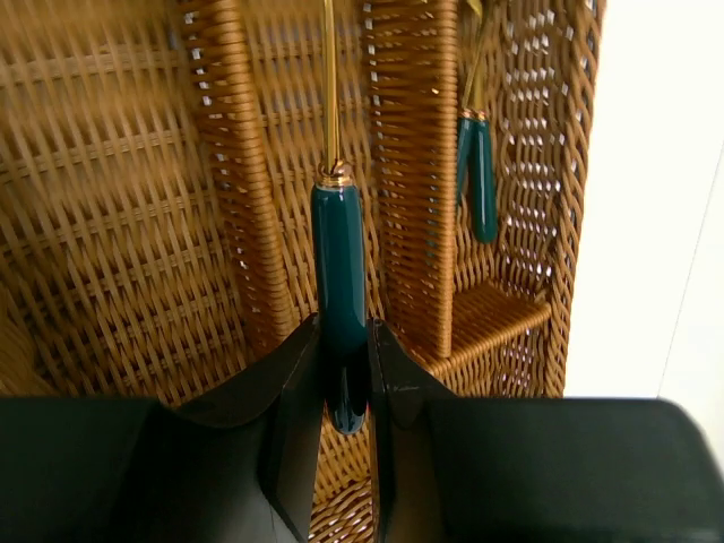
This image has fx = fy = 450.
**To withdraw sideways from the divider @ (243, 226), should the gripper move to the left or to the right?**
Right

**Does pushing the gripper 6 cm ahead make its fingertips undershoot the divider @ (243, 226)?**
No

**Okay, so there's the divider @ (243, 226). Is the gold-headed utensil @ (337, 260) farther from the camera than that, or closer?**
Closer

